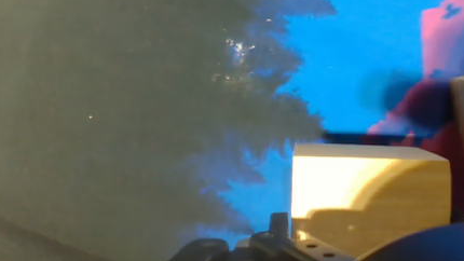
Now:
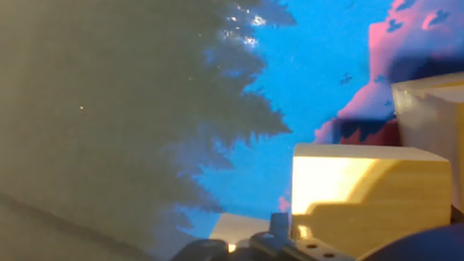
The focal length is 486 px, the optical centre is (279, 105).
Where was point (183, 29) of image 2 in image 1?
[206, 23]
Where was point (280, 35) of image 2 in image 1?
[317, 26]
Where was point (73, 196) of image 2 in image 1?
[81, 220]
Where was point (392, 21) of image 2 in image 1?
[448, 5]
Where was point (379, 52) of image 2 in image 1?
[434, 42]
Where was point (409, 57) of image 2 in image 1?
out of view
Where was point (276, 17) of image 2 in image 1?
[313, 6]
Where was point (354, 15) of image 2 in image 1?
[403, 0]
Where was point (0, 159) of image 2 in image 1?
out of view
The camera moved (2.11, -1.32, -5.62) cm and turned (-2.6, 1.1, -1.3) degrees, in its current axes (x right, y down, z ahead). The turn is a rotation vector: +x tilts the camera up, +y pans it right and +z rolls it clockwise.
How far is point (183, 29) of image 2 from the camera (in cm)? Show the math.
Match in image 1: (206, 23)
Lens distortion: small
Corrected for the turn = (206, 23) rotated by (2.6, -1.1, 1.3) degrees = (198, -2)
Parallax in y = -2 - 29 = -31 px
Pixels from centre = -2 - 105 = -107 px
Depth = (focal length * move down - pixels from centre * move ahead) / parallax = (486 * (-1.32) - (-107) * (-5.62)) / (-31) = (-641.52 - 601.34) / (-31) = -1242.86 / (-31) = 40.1 cm
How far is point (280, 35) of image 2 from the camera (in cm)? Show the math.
Match in image 1: (317, 26)
Lens distortion: small
Corrected for the turn = (317, 26) rotated by (2.6, -1.1, 1.3) degrees = (310, 4)
Parallax in y = 4 - 35 = -31 px
Pixels from centre = 4 - 105 = -101 px
Depth = (focal length * move down - pixels from centre * move ahead) / parallax = (486 * (-1.32) - (-101) * (-5.62)) / (-31) = (-641.52 - 567.62) / (-31) = -1209.14 / (-31) = 39.0 cm
